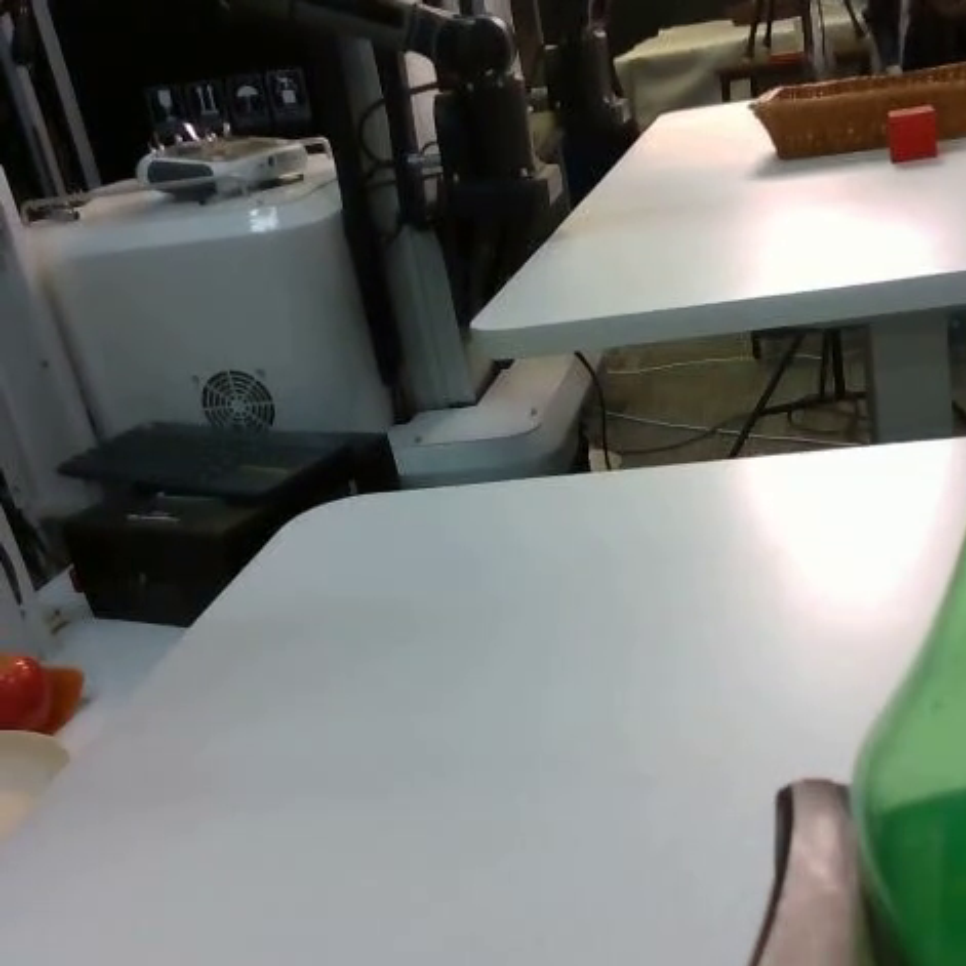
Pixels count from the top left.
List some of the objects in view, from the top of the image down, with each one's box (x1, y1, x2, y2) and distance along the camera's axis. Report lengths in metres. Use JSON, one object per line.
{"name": "red cube", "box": [886, 105, 937, 162], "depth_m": 1.291}
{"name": "white robot base", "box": [390, 355, 591, 488], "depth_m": 1.476}
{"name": "black box", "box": [64, 435, 400, 626], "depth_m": 1.206}

